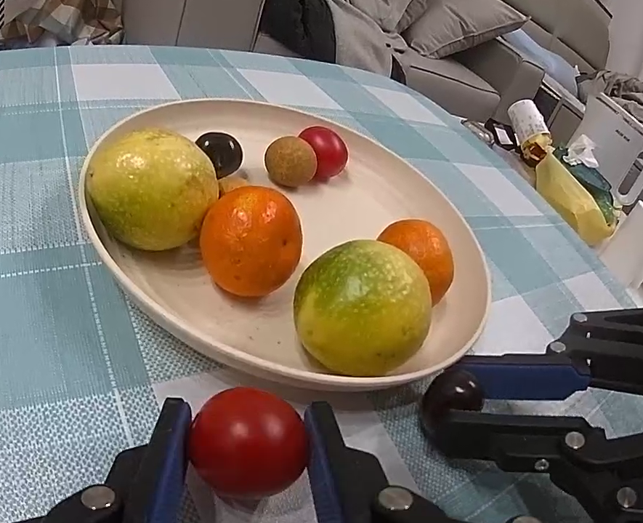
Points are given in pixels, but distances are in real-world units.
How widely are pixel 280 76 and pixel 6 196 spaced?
295 millimetres

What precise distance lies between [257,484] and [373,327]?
61 mm

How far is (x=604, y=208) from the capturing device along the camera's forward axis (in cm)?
62.7

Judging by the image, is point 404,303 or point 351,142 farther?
point 351,142

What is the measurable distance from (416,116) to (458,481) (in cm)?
39.0

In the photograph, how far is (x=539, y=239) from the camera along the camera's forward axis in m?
0.347

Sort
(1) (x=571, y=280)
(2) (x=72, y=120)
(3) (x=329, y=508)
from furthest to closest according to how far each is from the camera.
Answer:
(1) (x=571, y=280), (2) (x=72, y=120), (3) (x=329, y=508)

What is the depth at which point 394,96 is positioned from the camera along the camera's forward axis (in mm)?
486

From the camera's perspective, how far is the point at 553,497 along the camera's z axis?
0.162m

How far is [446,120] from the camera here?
19.46 inches

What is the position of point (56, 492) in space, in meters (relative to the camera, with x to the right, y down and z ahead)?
(-0.074, 0.066, 0.098)

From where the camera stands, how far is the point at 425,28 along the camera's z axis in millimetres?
1331

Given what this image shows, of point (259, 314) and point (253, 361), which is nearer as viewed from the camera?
point (253, 361)

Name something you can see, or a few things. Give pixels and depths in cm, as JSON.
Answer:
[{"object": "red tomato", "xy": [247, 451], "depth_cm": 9.7}, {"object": "cream plate", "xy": [465, 248], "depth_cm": 23.4}, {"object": "dark plum", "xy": [454, 395], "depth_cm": 15.4}]

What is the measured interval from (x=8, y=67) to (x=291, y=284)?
29.7cm

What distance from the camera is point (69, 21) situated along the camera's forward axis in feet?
3.489

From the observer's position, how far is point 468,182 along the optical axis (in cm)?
37.1

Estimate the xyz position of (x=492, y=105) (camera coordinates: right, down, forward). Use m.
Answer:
(0.625, -0.555, 1.444)
